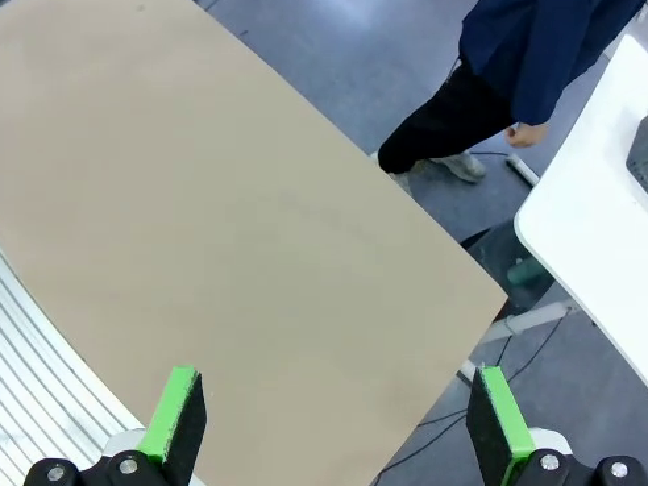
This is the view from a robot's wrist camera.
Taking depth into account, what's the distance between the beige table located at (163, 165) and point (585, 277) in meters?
Around 0.885 m.
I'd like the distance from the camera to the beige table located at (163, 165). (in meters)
Around 0.771 m.
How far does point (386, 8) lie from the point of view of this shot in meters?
Around 2.366 m.
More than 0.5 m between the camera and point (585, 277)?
Yes.
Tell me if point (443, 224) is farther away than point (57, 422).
Yes.
